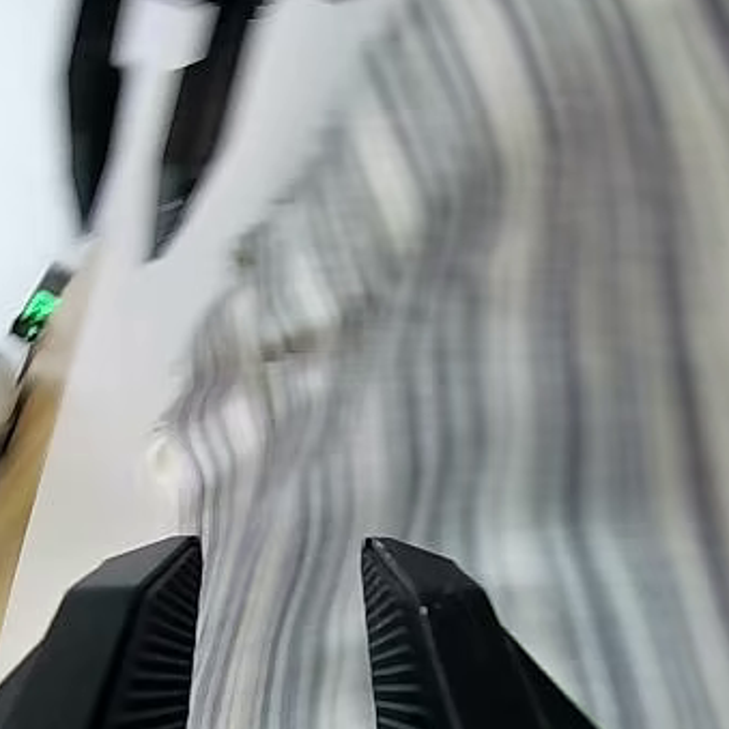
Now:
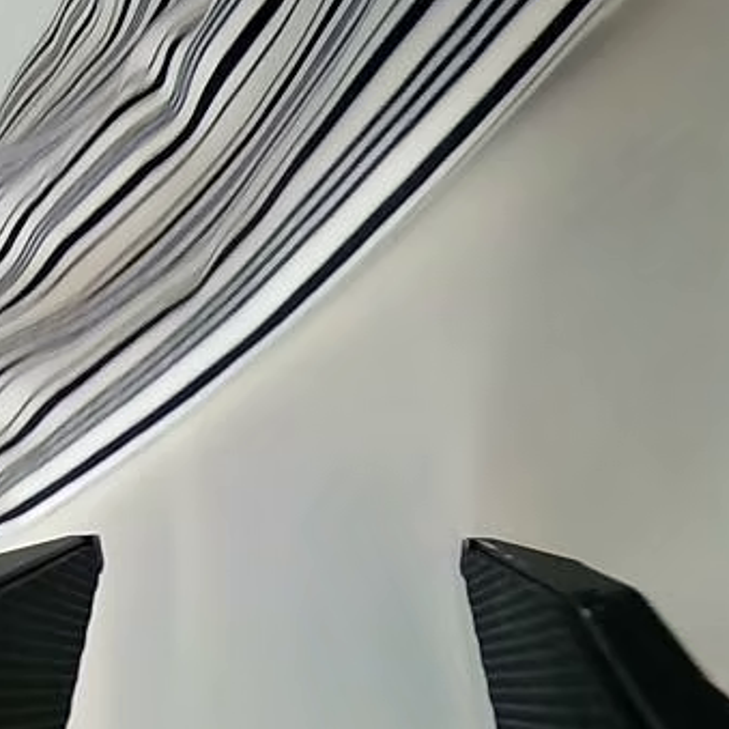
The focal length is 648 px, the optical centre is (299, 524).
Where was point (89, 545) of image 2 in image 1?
on the gripper
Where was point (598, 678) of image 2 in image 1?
on the gripper
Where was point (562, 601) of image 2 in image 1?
on the gripper
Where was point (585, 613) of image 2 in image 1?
on the gripper
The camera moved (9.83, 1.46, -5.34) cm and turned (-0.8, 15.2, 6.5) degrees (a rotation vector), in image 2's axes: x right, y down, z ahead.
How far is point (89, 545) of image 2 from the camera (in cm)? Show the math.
In image 1: it moves with the camera, so can't triangulate
Depth ≈ 9.8 cm
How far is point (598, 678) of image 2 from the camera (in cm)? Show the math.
In image 1: it moves with the camera, so can't triangulate
Depth ≈ 6.2 cm
